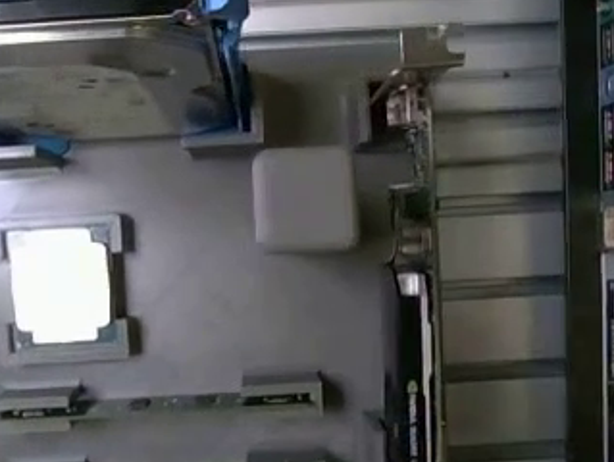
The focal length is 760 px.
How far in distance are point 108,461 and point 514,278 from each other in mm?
212

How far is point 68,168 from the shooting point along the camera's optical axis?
34.4cm

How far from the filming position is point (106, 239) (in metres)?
0.332

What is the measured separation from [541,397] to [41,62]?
27.4 cm

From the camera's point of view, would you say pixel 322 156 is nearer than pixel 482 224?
Yes

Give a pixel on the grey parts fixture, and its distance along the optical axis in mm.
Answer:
[206, 333], 345 mm

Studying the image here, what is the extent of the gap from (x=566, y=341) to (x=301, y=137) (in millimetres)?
153

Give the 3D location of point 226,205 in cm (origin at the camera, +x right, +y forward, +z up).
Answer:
(-3.7, 34.7, 1.1)

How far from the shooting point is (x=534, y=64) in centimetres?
37.0

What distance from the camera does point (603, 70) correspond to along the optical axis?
1.126 ft

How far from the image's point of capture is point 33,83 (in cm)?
23.7

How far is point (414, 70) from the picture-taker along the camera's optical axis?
0.240 m

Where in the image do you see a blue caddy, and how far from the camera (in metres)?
[72, 62], 0.221 metres

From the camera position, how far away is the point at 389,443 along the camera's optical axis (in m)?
0.304

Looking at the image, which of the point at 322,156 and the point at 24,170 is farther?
the point at 24,170

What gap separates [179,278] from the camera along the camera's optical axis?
34.5 cm

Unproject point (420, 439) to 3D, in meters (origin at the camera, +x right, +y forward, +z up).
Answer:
(0.042, 0.278, -0.077)

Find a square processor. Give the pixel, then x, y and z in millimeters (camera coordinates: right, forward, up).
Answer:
[64, 282], at (-107, 328, -23)

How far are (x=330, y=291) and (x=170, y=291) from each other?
0.073 m

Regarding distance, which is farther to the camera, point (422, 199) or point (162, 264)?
point (162, 264)
